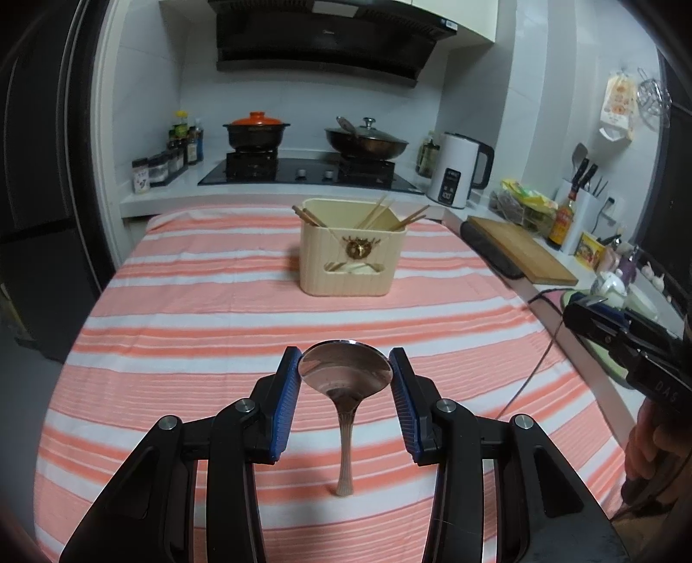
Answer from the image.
**Question:** Who is nearer to the camera, the point at (205, 321) or the point at (251, 459)?
**Answer:** The point at (251, 459)

**Question:** Please report the distance between the lens and the point at (335, 500). Round it.
**Answer:** 0.20m

**Question:** the depth at the point at (321, 134)? Round it.
**Answer:** 1.11m

**Question:** From the camera, how far is the point at (411, 78)? Round it.
**Answer:** 0.92m

**Question:** Estimate depth: the point at (500, 384). Round it.
**Answer:** 0.33m

